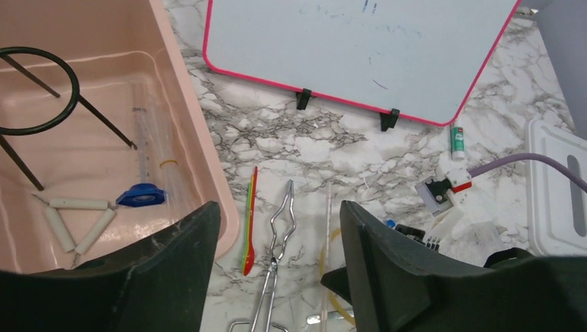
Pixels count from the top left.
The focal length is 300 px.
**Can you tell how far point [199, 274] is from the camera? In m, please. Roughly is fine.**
0.11 meters.

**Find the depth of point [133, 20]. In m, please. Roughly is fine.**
0.33 meters.

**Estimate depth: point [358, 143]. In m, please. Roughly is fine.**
0.49 meters.

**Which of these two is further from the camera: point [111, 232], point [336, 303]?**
Point [336, 303].

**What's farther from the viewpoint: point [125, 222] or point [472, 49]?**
Point [472, 49].

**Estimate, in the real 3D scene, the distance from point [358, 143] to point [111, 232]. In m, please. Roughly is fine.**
0.37 meters.

